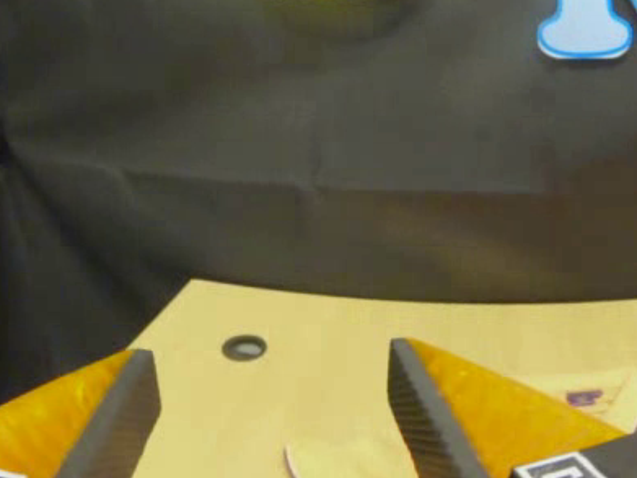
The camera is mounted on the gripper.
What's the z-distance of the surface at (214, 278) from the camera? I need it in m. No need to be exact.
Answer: 0.84 meters.
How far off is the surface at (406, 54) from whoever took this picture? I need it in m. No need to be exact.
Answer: The camera is 0.63 meters from the surface at (406, 54).
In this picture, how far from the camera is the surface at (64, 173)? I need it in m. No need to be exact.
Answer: Roughly 0.82 meters.
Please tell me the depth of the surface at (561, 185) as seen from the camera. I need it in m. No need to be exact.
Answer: About 0.65 meters from the camera.
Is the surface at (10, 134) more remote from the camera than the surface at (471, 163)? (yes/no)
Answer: yes
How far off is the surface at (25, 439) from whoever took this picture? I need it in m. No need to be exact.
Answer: Estimated at 0.10 meters.
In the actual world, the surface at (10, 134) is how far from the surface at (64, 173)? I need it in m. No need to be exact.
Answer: I get 0.15 meters.
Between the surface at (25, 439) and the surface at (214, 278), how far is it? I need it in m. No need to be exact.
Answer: Somewhere around 0.75 meters.
